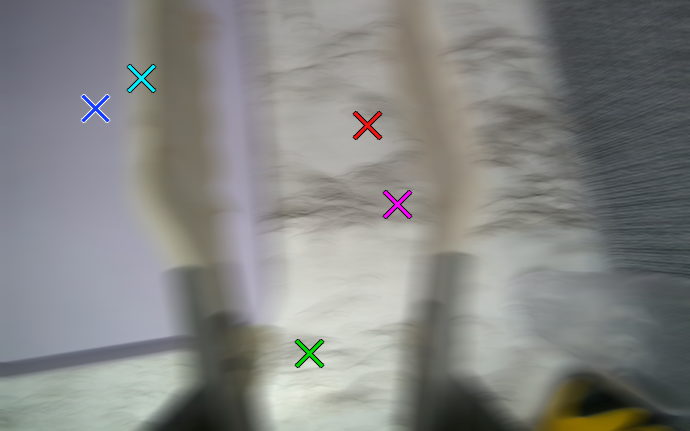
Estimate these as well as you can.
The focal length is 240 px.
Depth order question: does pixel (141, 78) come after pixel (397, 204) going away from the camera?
No.
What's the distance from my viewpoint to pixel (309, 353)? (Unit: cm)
~22.7 cm.
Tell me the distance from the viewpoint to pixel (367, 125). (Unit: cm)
~25.9 cm.
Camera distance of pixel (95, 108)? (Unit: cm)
~23.6 cm.
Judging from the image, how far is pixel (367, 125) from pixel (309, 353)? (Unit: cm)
~22.1 cm.
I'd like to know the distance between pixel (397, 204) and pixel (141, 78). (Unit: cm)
~22.3 cm.
